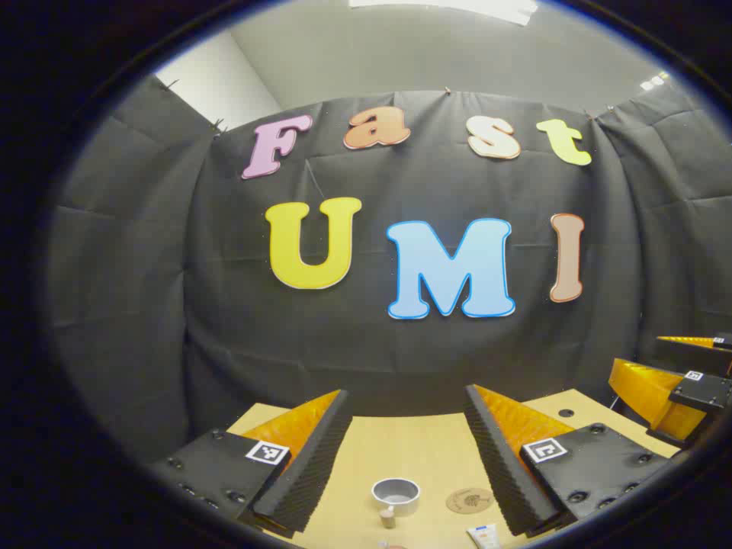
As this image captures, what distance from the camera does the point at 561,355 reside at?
0.65 metres

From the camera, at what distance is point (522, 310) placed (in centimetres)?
69.3

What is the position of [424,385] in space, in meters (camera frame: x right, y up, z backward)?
(0.189, -0.437, -0.737)

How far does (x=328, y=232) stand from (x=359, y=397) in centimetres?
67.7

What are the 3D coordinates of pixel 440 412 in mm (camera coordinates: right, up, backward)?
(250, -573, -719)

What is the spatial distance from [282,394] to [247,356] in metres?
0.22

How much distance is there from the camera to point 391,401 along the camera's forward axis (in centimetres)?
75.1

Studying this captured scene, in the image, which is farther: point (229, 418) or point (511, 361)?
point (229, 418)

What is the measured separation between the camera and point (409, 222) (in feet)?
2.54

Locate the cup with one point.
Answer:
[396,496]

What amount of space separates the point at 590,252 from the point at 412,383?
91.1 cm

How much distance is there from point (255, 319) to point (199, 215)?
0.65 m

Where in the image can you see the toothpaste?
(484, 536)

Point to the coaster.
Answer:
(469, 500)

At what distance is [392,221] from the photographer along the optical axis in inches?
31.04

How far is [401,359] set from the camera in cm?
75.7

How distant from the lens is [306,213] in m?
0.84

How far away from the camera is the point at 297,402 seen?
2.642ft

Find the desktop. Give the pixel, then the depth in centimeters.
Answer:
[409,450], 50.9 centimeters
